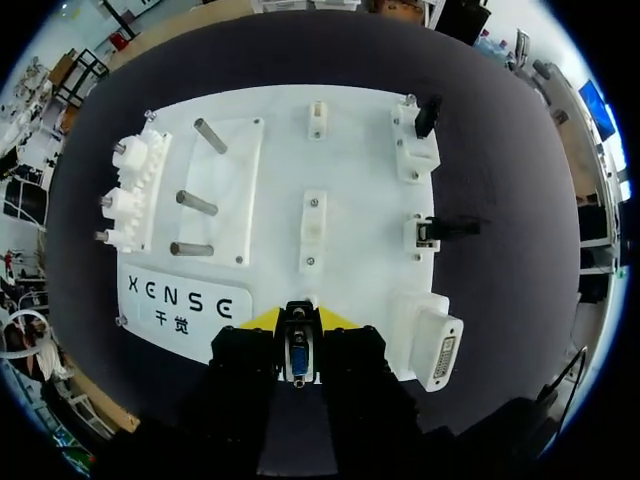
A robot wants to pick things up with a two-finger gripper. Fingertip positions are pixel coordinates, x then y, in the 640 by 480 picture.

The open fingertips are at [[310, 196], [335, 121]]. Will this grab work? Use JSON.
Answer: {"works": false, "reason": "slips"}

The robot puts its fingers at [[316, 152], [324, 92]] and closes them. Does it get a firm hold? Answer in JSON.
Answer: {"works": true}

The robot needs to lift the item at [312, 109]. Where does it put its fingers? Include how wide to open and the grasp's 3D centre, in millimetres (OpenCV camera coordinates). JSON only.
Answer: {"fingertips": [[296, 120], [340, 120]], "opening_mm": 35, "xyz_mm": [8, -90, 152]}

